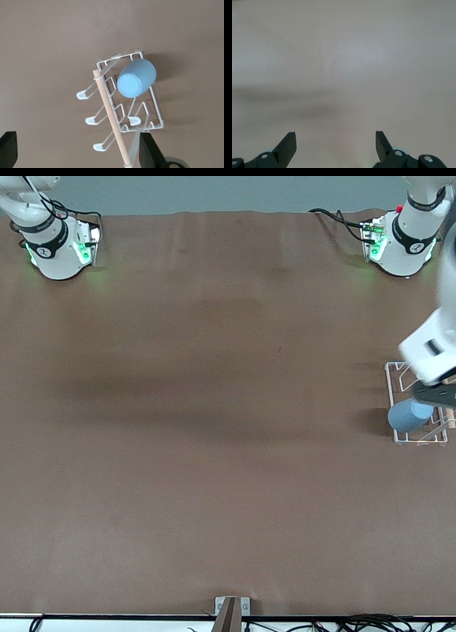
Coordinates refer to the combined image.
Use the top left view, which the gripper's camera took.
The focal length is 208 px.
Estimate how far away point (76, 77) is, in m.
0.662
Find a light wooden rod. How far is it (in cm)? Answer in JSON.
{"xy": [111, 120], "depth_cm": 44.7}
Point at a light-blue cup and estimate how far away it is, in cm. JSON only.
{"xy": [137, 77], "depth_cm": 41.5}
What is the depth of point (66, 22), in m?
0.623
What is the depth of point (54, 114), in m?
0.741
